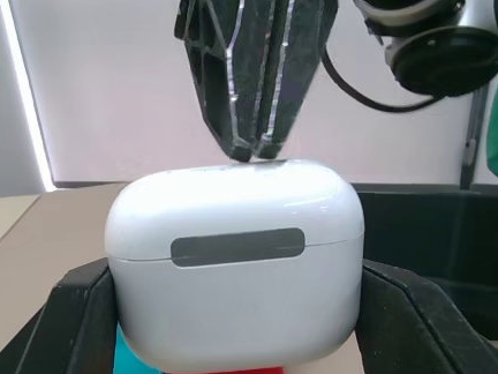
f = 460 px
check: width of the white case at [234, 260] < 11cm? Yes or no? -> Yes.
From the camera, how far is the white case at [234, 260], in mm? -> Depth: 84mm.
